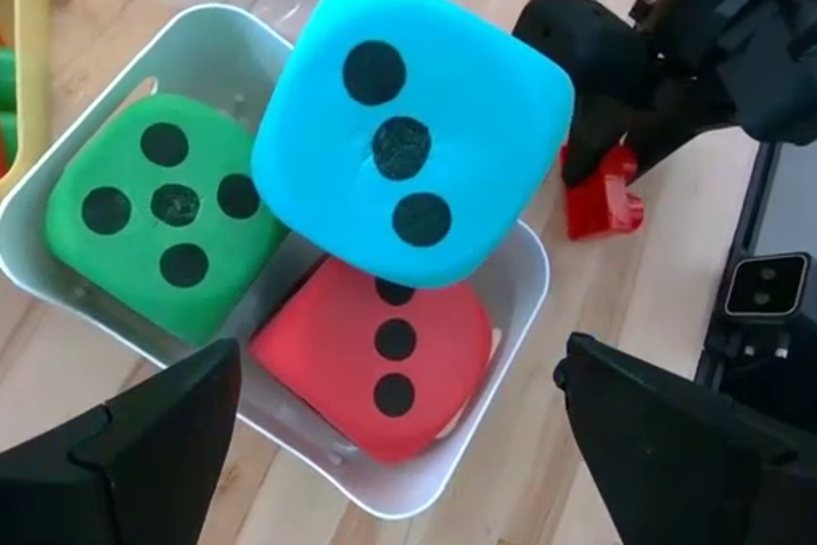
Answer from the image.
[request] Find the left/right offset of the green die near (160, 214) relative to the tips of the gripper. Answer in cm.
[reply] For the green die near (160, 214): 8.2cm left.
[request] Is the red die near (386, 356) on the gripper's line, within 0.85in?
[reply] No
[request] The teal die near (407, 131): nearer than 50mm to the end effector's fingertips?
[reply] No
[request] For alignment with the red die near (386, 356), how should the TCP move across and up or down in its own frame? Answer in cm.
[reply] It's 0.3cm right and 4.9cm down.
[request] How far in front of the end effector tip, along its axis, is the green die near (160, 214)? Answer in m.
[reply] The green die near (160, 214): 0.092m.
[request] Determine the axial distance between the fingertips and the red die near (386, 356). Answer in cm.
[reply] Approx. 8.6cm.
